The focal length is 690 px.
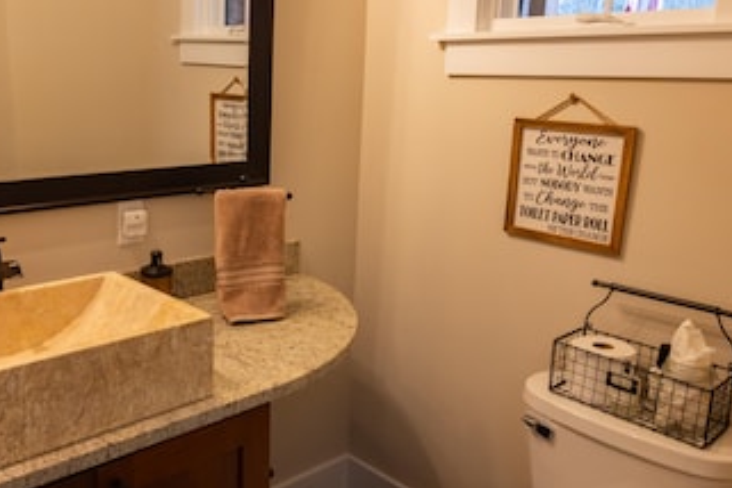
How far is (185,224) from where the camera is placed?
171cm

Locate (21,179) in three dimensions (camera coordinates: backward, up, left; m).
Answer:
(-1.35, 0.14, 0.72)

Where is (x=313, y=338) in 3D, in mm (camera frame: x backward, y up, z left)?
(-1487, -205, 120)

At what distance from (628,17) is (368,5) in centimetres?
73

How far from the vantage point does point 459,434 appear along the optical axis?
80.1 inches

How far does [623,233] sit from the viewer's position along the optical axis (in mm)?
1657

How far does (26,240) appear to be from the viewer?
139cm

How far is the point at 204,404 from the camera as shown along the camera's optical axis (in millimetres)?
1146

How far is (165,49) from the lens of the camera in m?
1.60

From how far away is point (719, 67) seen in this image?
147cm

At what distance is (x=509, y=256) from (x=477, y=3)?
2.12 ft

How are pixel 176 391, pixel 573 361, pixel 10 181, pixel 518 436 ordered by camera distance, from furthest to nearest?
1. pixel 518 436
2. pixel 573 361
3. pixel 10 181
4. pixel 176 391

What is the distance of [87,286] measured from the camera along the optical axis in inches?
52.9

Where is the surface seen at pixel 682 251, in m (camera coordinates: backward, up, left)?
(-1.58, -0.02, -0.66)

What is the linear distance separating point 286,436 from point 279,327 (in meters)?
0.70

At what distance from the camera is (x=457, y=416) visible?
6.66ft

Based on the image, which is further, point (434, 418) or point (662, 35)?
point (434, 418)

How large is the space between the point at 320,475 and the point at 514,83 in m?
1.36

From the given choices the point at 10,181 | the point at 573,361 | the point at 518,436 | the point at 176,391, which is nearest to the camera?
the point at 176,391

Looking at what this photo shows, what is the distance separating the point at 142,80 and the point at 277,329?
663mm

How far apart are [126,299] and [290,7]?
950 mm

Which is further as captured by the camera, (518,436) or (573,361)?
(518,436)
